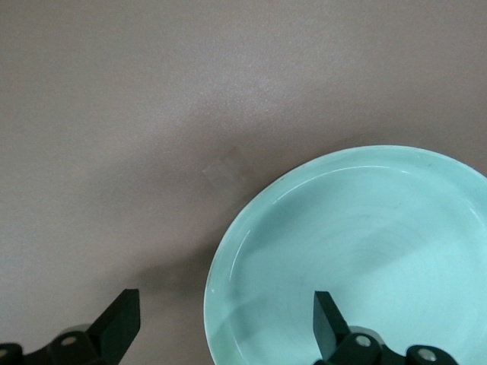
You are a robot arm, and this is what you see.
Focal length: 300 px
Image-frame vertical shift to point the fingers at the plate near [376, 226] ... up
the plate lateral position vs fingertips ... 8.3 cm right
